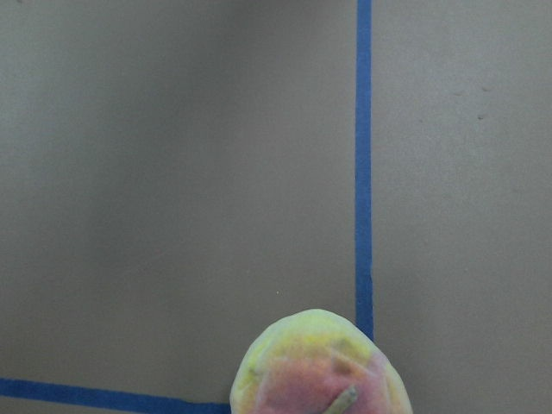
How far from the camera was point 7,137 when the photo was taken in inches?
11.35

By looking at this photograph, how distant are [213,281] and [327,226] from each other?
0.08 m

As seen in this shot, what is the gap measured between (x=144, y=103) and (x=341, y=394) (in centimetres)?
22.9

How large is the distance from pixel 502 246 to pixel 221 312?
170 millimetres

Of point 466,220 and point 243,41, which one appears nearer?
point 466,220

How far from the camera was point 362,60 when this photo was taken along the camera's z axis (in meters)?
0.28

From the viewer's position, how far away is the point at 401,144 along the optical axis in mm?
255

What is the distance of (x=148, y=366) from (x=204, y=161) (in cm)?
13.1

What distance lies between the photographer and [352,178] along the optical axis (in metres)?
0.25

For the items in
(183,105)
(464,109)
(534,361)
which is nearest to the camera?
(534,361)

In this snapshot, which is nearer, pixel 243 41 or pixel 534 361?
pixel 534 361

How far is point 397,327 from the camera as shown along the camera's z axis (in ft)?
0.74

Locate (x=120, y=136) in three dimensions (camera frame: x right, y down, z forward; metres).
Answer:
(-0.109, -0.048, 0.278)

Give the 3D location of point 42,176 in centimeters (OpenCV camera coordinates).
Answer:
(-16.2, -2.0, 27.6)

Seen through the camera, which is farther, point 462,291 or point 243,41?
point 243,41

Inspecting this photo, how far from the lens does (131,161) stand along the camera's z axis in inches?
10.72

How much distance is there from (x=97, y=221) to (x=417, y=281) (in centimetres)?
20.6

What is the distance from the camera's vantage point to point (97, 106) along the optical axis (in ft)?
0.94

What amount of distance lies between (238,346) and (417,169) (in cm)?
15.3

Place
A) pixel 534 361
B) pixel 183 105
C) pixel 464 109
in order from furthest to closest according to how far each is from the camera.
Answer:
pixel 183 105 > pixel 464 109 > pixel 534 361

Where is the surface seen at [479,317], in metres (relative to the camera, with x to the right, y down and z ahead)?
(0.114, 0.063, 0.223)

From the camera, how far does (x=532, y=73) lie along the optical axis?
0.26m

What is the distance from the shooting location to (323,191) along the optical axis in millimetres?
252
